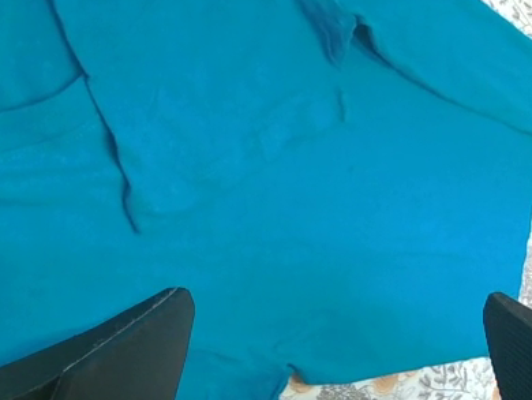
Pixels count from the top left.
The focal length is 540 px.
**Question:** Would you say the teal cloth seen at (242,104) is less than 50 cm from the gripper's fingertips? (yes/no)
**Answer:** yes

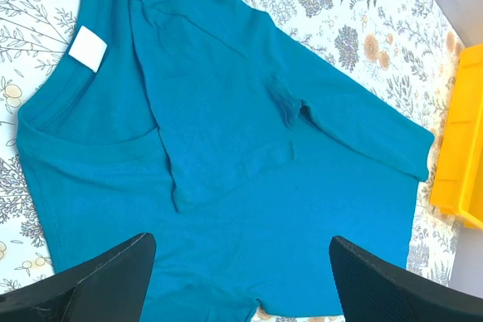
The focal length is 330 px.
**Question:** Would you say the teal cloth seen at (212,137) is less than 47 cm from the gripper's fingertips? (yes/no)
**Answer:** yes

